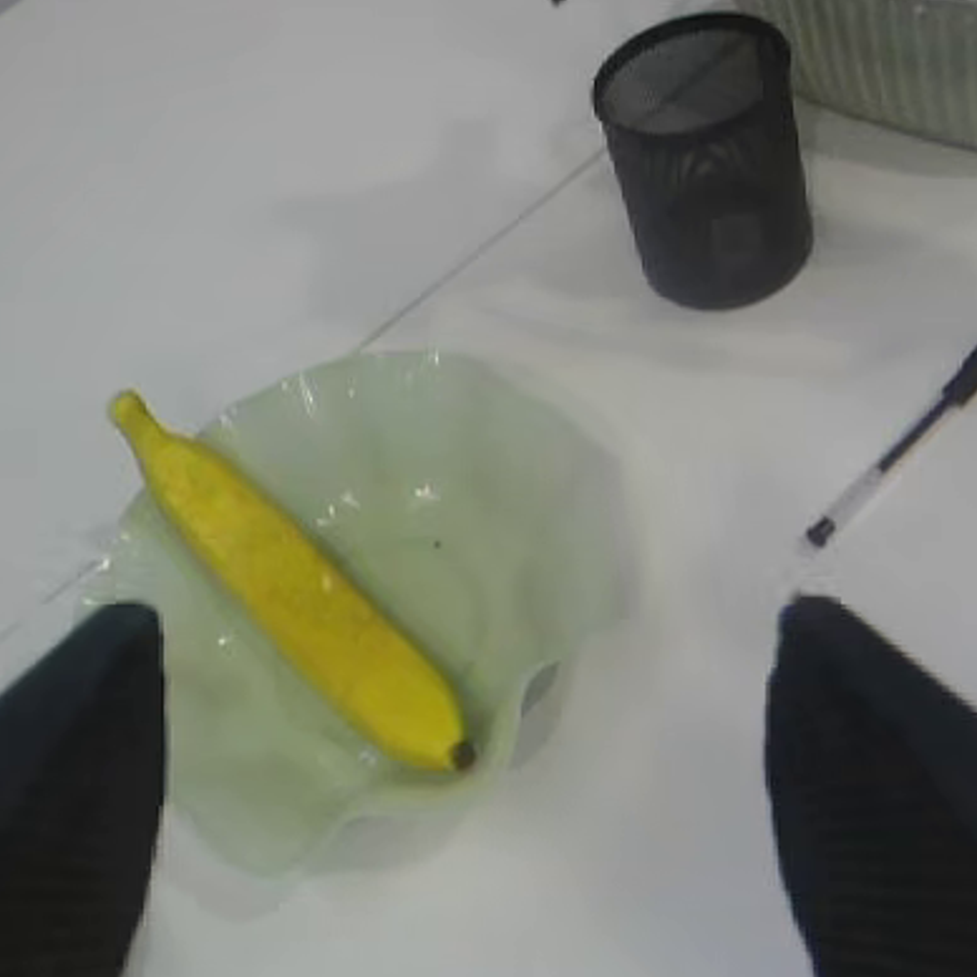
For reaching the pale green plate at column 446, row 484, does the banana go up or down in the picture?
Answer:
up
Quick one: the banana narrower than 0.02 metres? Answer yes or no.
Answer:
no
